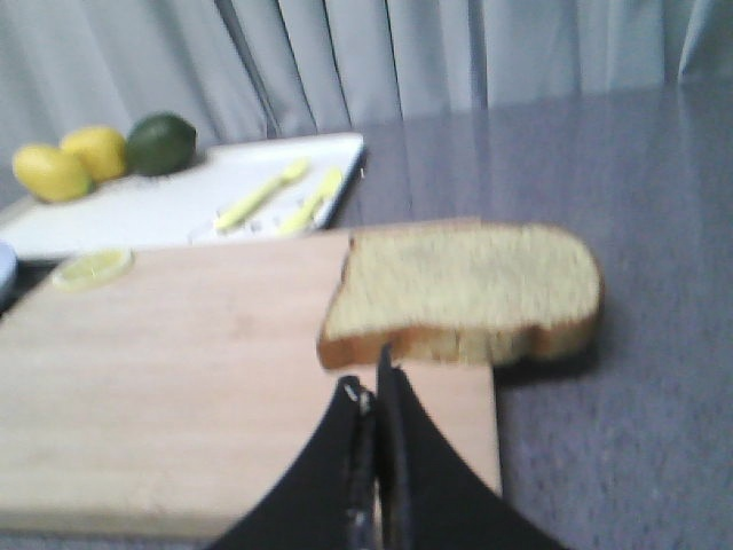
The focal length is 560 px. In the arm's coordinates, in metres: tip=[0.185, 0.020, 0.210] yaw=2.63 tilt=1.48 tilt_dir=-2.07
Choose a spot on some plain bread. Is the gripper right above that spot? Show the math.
Plain bread: at (464, 292)
Where the gripper would land: below the picture
Offset right in the picture: about 0.036 m
Offset up in the picture: about 0.166 m
Picture right, in the arm's axes = (cos(yaw), sin(yaw)) = (cos(2.63), sin(2.63)) = (-0.872, 0.490)
Picture up, in the arm's axes = (-sin(yaw), cos(yaw)) = (-0.490, -0.872)
Move = offset right * picture right + offset up * picture up = 0.036 * (-0.872, 0.490) + 0.166 * (-0.490, -0.872) = (-0.113, -0.127) m
New position = tip + move = (0.185, 0.020) + (-0.113, -0.127) = (0.072, -0.107) m
Distance to move = sqrt((-0.113)^2 + (-0.127)^2) = 0.170 m
Lined up (within 0.02 m)? 0.170 >= 0.02, so no
